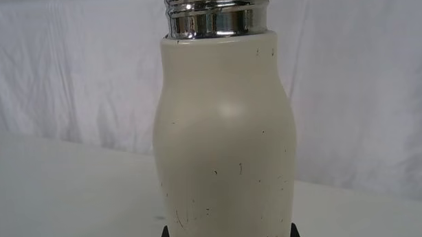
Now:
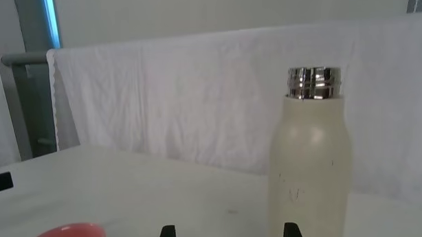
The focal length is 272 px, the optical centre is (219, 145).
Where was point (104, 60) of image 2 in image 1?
[11, 23]
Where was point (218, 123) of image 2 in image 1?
[156, 101]
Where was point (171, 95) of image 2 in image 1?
[98, 69]
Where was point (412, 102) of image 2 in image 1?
[372, 74]
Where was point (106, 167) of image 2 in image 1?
[19, 160]
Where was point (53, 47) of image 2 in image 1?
out of view
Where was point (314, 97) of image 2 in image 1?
moved
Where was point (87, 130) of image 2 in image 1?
[3, 113]
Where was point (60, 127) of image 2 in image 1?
out of view
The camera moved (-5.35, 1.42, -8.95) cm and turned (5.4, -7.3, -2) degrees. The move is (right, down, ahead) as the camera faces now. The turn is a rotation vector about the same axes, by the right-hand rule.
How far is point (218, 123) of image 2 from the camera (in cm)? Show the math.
In image 1: (156, 101)
Lens distortion: small
Corrected for the turn = (156, 101) rotated by (-5.4, 7.3, 2) degrees = (193, 126)
Shift in x = 193 - 218 = -25 px
Pixels from centre = 193 - 219 = -26 px
Depth = (focal length * move right - pixels from centre * move ahead) / shift = (272 * (-5.35) - (-26) * (-8.95)) / (-25) = (-1455.2 - 232.7) / (-25) = -1687.9 / (-25) = 67.5 cm
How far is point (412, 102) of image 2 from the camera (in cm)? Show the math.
In image 1: (372, 74)
Lens distortion: small
Corrected for the turn = (372, 74) rotated by (-5.4, 7.3, 2) degrees = (420, 102)
Shift in x = 420 - 412 = 8 px, too small to triangulate
Depth ≈ 47.0 cm
